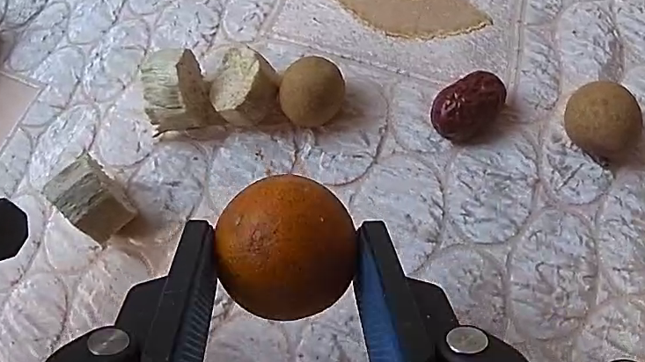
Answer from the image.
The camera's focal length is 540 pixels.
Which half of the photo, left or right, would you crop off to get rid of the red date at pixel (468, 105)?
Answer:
right
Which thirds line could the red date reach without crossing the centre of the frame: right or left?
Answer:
right
